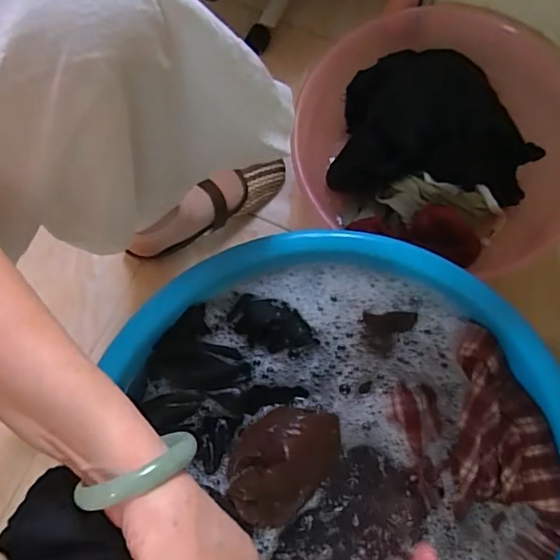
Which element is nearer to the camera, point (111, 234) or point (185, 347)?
point (111, 234)

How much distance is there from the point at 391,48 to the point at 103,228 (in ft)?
1.58

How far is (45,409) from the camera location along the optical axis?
10.18 inches

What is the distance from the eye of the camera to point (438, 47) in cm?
67.6

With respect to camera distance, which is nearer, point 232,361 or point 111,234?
point 111,234

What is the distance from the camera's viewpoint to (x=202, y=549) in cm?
25.7

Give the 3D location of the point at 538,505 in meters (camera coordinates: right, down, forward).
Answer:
(0.239, 0.209, 0.481)

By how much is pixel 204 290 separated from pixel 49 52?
32.0cm

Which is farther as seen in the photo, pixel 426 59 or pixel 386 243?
pixel 426 59

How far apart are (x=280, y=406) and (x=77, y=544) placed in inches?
11.24

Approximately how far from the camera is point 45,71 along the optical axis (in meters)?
0.26

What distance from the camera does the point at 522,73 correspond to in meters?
0.69

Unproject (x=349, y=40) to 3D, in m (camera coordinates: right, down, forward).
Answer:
(0.086, -0.296, 0.655)

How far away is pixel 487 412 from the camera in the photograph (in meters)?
0.48

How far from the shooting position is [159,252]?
2.280 feet

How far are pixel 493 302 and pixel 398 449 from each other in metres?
0.17

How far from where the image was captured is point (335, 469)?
522 mm

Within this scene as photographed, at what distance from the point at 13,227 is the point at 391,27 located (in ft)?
1.71

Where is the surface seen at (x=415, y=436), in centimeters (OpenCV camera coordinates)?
(13.6, 15.7, 52.2)

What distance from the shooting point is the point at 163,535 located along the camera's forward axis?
0.25 metres

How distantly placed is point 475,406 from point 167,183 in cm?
34.5

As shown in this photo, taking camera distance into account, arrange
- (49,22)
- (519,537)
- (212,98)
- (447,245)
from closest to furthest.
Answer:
(49,22) → (212,98) → (519,537) → (447,245)

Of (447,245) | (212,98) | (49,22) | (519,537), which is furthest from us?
(447,245)
